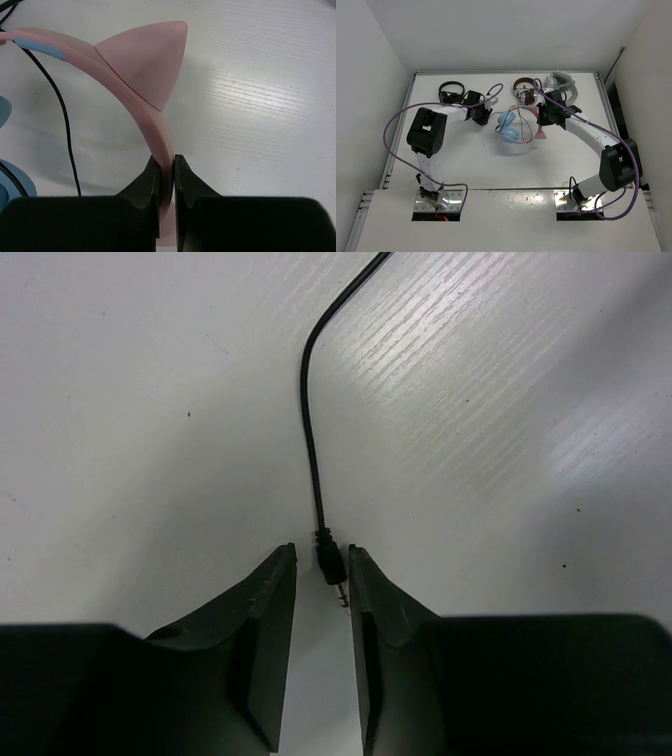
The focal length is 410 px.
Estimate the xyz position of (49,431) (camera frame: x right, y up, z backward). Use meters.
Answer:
(-0.099, 0.025, -0.139)

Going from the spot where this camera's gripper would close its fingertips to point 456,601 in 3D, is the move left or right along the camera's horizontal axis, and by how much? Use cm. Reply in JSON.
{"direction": "right", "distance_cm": 5.2}

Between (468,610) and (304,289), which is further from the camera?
(468,610)

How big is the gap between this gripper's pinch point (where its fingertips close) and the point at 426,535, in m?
0.040

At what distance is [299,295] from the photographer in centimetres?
13.2

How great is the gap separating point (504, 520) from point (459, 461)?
29mm

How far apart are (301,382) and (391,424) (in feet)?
0.110

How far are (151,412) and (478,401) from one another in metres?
0.112

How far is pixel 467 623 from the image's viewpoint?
35 mm

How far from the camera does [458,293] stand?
0.133 m

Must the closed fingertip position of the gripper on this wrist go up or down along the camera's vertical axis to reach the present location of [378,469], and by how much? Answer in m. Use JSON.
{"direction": "up", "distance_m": 0.031}

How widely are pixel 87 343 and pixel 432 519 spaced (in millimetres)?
131

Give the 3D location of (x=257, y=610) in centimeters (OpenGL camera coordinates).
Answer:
(-1.8, -2.3, -8.8)

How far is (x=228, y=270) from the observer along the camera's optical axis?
0.129 metres

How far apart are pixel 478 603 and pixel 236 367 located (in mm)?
124

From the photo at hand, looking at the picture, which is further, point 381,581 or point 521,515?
point 521,515

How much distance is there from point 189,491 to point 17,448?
2.35 inches

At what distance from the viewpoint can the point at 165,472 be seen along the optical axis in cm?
14.3

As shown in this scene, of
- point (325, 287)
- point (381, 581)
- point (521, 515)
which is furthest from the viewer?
point (521, 515)

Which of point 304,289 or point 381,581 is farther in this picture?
point 304,289

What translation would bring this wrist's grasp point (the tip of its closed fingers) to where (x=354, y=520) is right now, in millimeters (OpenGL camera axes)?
(12, 12, -1)

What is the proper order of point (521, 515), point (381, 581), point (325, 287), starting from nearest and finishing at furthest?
point (381, 581)
point (325, 287)
point (521, 515)

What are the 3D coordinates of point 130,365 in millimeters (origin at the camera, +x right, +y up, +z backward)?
(-69, 46, -135)

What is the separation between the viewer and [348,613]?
6.23 inches

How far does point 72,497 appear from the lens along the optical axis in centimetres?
14.4

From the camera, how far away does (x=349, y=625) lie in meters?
0.159

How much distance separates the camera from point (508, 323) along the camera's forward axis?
0.445ft
